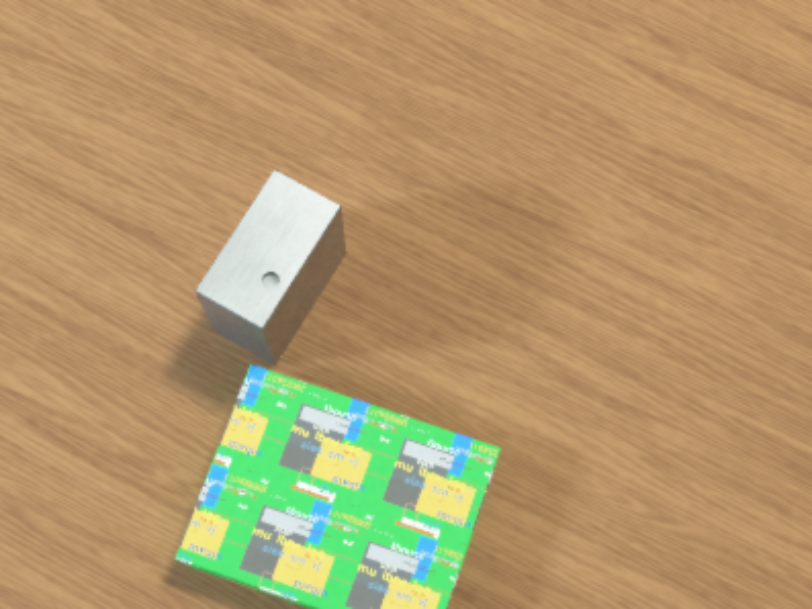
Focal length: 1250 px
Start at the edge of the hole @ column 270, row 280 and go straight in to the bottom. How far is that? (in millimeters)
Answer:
about 4 mm
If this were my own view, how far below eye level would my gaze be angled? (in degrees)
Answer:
about 71°
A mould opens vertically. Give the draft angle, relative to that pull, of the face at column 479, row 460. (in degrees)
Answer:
about 90°
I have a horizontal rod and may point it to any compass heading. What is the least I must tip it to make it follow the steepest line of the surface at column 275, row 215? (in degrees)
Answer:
about 0°
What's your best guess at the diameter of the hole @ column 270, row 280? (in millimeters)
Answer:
about 9 mm
